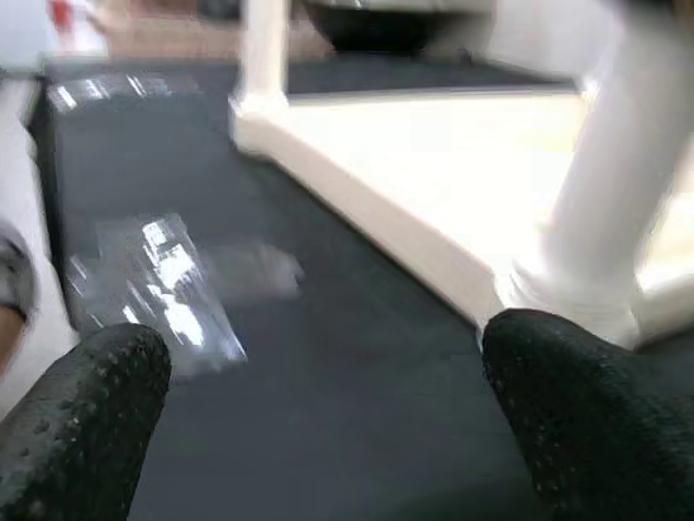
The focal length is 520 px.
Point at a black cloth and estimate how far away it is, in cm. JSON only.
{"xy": [346, 464], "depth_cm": 19.7}
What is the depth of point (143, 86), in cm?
64.9
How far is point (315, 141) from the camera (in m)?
0.416
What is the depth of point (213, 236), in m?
0.345
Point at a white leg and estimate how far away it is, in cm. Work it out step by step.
Position in the image: (261, 85)
Edges: (240, 70), (285, 72)
Size in the image = sqrt((285 - 240)**2 + (72 - 70)**2) = 45 px
Actual size ~ 4.1 cm
Depth = focal length * actual size / size in the image = 520 * 4.1 / 45 = 47.4 cm
